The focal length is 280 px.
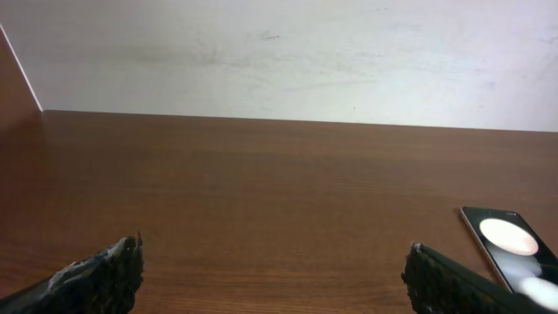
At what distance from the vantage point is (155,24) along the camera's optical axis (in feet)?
1.775

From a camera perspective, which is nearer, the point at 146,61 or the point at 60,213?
the point at 60,213

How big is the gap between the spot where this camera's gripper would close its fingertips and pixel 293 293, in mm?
202

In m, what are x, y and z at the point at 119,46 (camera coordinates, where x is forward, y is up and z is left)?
(0.564, 0.224, 0.321)

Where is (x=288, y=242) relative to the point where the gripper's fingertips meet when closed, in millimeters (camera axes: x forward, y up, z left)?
(234, -64, -11)

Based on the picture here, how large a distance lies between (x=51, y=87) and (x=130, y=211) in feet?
1.480

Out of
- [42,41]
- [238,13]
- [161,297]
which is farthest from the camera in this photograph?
[42,41]

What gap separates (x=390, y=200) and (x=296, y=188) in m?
0.135

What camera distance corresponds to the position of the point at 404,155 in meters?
0.512

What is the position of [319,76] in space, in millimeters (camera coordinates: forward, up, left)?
(580, 168, -82)

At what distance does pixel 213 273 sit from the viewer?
0.289 m

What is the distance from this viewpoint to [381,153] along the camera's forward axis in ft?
1.693

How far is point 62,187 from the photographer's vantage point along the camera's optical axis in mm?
402

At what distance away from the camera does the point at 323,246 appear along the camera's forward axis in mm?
324

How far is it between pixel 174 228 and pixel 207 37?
1.254 ft

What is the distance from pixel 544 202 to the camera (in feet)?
1.325

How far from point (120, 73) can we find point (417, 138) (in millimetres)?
630

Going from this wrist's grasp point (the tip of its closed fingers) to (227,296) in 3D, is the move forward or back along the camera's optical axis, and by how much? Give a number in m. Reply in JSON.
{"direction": "forward", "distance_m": 0.172}

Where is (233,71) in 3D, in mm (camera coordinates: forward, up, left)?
(583, 178, 95)

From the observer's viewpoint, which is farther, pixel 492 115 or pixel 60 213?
pixel 492 115

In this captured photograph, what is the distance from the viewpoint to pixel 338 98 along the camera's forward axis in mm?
603

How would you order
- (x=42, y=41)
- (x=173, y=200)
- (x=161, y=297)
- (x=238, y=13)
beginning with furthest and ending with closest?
1. (x=42, y=41)
2. (x=238, y=13)
3. (x=173, y=200)
4. (x=161, y=297)

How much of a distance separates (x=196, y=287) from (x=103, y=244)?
0.128 m

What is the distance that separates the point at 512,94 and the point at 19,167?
3.015 ft

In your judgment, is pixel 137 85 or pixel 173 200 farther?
pixel 137 85

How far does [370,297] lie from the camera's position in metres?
0.270

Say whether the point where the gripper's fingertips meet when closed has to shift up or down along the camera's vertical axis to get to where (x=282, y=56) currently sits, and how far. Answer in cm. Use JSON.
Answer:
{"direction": "up", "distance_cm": 23.7}
